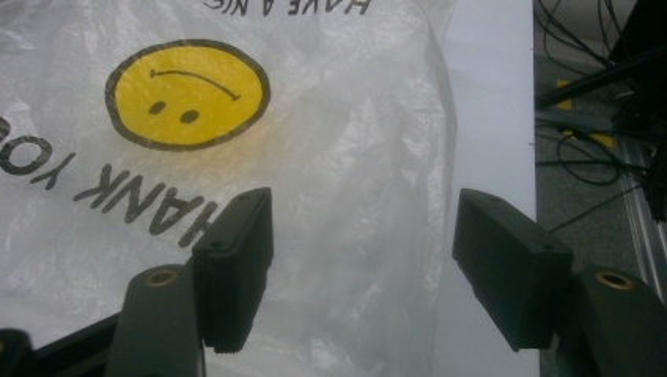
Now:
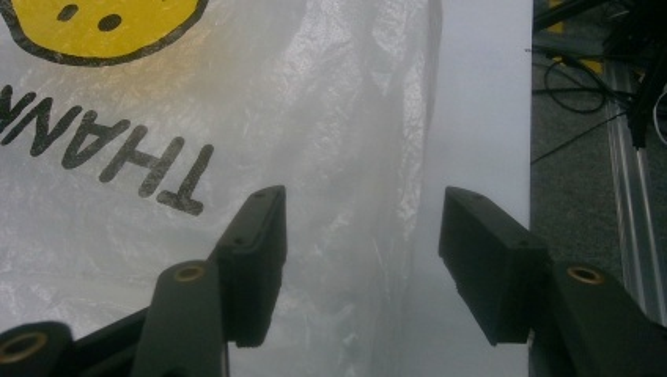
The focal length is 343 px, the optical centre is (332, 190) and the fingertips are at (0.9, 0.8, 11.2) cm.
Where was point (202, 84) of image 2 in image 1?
[263, 170]
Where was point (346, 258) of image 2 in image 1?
[379, 321]
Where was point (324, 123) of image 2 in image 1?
[363, 207]
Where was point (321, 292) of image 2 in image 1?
[358, 351]
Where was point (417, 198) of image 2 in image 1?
[439, 274]
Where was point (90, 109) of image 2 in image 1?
[172, 186]
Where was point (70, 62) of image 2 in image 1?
[157, 147]
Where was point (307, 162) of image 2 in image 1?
[348, 239]
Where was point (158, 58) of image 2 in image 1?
[227, 147]
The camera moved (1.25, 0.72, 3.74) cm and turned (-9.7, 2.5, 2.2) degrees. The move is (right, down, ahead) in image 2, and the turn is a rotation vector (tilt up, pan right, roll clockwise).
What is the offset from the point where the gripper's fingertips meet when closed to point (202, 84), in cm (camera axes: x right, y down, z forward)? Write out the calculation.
Same point in image 1: (263, 170)
Lens distortion: small
Without the rotation = (263, 170) rotated by (9.7, -2.5, -2.2) degrees = (243, 113)
Disparity in x = 243 - 202 = 41 px
Pixels from centre = 243 - 332 = -89 px
Depth = (focal length × move right - pixels from centre × move ahead) / disparity = (343 × 1.25 - (-89) × 3.74) / 41 = (428.75 - (-332.86)) / 41 = 761.61 / 41 = 18.6 cm
Right of the camera = (x - centre x) × depth / focal length = (202 - 332) × 18.6 / 343 = -7.0 cm
Down from the camera = (y - centre y) × depth / focal length = (84 - 190) × 18.6 / 343 = -5.7 cm
From the fingertips = (right, down, depth) - fingertips = (-7.0, -5.7, 18.6) - (0.9, 0.8, 11.2) = (-7.9, -6.5, 7.4) cm
Between the fingers? no
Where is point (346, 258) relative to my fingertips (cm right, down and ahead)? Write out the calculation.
Same point in image 1: (379, 321)
Lens distortion: small
Without the rotation = (379, 321) rotated by (9.7, -2.5, -2.2) degrees = (366, 256)
Disparity in x = 366 - 346 = 20 px
Pixels from centre = 366 - 332 = 34 px
Depth = (focal length × move right - pixels from centre × move ahead) / disparity = (343 × 1.25 - 34 × 3.74) / 20 = (428.75 - 127.16) / 20 = 301.59 / 20 = 15.1 cm
Right of the camera = (x - centre x) × depth / focal length = (346 - 332) × 15.1 / 343 = 0.6 cm
Down from the camera = (y - centre y) × depth / focal length = (258 - 190) × 15.1 / 343 = 3.0 cm
From the fingertips = (right, down, depth) - fingertips = (0.6, 3.0, 15.1) - (0.9, 0.8, 11.2) = (-0.3, 2.2, 3.9) cm
Between the fingers? no
